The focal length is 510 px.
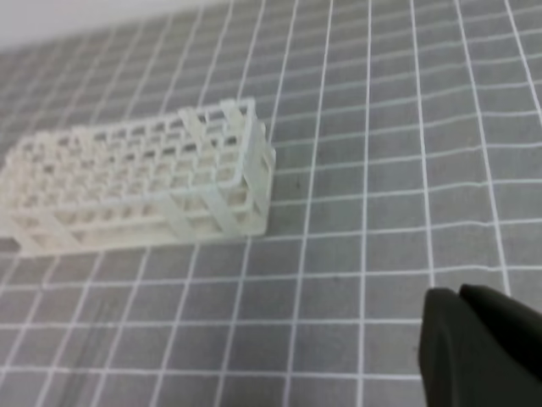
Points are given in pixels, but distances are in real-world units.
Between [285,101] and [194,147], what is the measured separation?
0.448 ft

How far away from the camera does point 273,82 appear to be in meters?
0.559

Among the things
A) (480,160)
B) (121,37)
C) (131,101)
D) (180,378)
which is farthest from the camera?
(121,37)

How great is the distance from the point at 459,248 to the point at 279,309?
0.438 ft

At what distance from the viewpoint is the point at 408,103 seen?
1.552 ft

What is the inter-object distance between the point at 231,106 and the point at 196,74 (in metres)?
0.208

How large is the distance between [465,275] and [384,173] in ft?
0.378

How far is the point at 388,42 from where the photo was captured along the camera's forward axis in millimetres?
542

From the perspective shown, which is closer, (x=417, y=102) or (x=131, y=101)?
(x=417, y=102)

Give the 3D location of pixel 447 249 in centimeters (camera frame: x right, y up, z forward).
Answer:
(13.1, -2.3, 36.5)

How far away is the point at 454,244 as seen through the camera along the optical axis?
1.200ft

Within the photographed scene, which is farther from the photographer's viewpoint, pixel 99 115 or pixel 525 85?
pixel 99 115

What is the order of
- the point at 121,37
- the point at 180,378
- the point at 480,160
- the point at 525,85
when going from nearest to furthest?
1. the point at 180,378
2. the point at 480,160
3. the point at 525,85
4. the point at 121,37

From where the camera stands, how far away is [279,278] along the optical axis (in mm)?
393

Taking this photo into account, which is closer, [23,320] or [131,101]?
[23,320]

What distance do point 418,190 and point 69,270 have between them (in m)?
0.311

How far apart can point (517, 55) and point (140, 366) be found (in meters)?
0.421

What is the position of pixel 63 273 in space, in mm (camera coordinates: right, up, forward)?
(-179, -50, 467)

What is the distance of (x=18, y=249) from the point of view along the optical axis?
1.660 ft

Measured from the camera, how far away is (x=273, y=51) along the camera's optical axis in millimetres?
599

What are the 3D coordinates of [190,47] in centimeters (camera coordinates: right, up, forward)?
(-9.0, 21.7, 66.1)

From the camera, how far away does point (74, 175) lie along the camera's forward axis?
1.469 feet

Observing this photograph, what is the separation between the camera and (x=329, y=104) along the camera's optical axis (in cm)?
50.7
